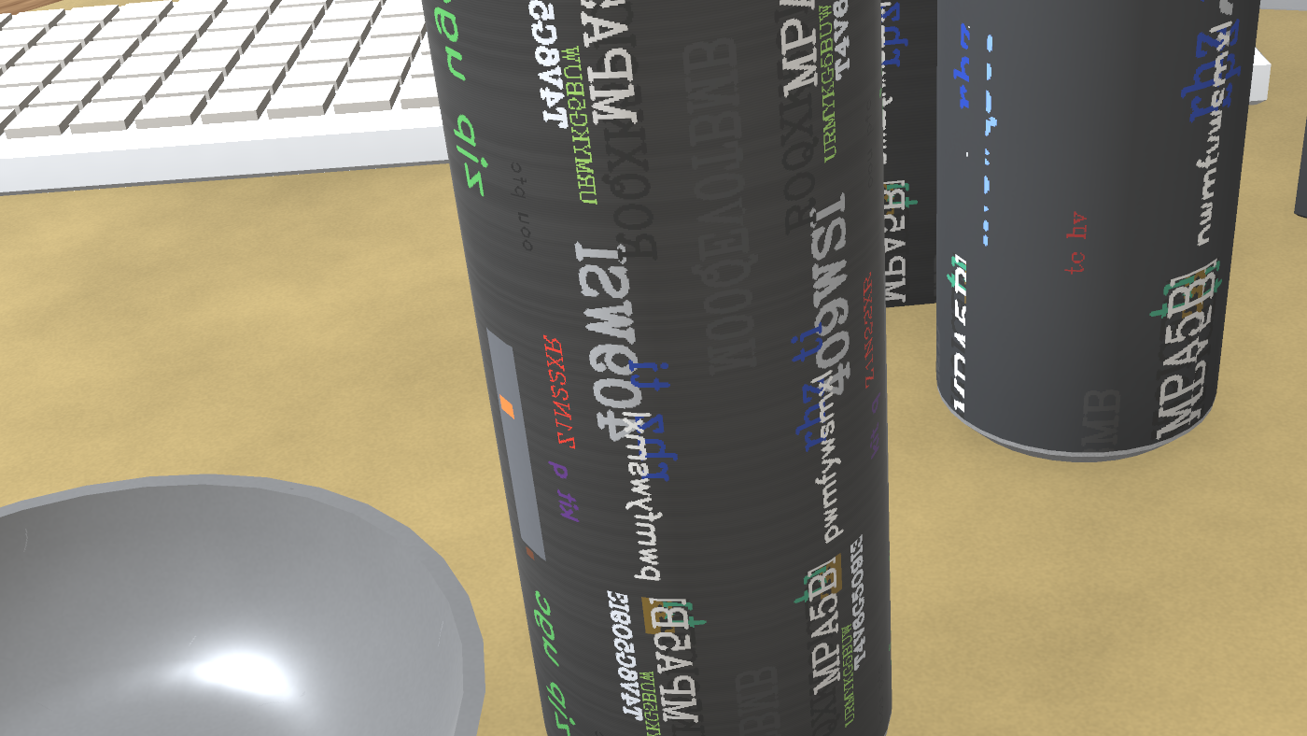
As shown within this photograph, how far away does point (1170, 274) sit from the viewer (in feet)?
0.88

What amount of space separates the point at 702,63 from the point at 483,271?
41 millimetres

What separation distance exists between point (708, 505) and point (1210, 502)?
128mm

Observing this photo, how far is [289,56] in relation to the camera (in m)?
0.48

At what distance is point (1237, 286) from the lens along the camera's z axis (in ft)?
1.12

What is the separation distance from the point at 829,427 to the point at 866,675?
0.148ft

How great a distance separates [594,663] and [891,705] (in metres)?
0.05

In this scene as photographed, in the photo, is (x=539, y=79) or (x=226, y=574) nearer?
(x=539, y=79)

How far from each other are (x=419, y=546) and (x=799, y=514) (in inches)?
2.79

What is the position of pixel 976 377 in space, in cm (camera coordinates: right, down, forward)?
(6.0, 0.2, 29.1)

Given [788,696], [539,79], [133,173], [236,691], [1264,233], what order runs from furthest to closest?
1. [133,173]
2. [1264,233]
3. [236,691]
4. [788,696]
5. [539,79]

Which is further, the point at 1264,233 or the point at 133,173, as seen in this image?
the point at 133,173

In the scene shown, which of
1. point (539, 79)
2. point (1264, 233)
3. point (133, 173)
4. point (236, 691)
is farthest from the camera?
point (133, 173)

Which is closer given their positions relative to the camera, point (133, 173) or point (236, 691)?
point (236, 691)

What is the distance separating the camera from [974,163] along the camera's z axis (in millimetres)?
270

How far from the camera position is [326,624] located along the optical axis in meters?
0.25

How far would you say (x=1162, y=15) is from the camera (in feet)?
0.80

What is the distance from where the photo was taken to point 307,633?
0.25 m

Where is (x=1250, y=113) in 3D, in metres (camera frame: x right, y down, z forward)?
(0.159, -0.068, 0.420)

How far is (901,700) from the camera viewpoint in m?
0.24

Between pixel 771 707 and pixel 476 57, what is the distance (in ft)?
0.31

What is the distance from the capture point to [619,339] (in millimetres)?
179

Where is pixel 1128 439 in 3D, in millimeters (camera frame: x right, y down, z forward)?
(86, 13, 284)
